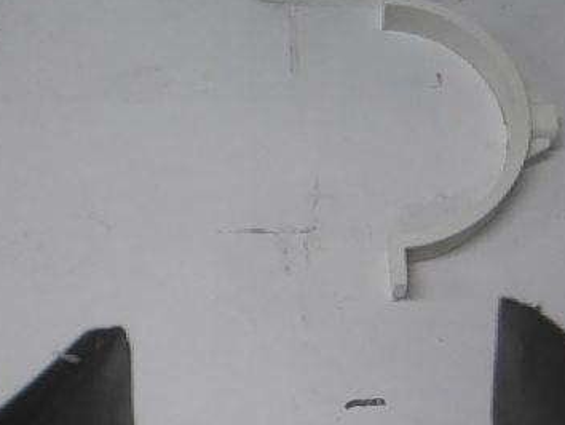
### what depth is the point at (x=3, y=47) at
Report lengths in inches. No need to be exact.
The depth of the point at (x=3, y=47) is 15 inches.

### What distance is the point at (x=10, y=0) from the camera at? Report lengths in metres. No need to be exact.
Measured from the camera, the point at (x=10, y=0) is 0.39 metres away.

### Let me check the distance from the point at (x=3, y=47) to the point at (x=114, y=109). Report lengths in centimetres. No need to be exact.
The direct distance between the point at (x=3, y=47) and the point at (x=114, y=109) works out to 7 centimetres.

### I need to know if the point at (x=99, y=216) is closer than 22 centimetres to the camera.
nope

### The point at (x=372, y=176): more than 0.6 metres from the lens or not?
nope

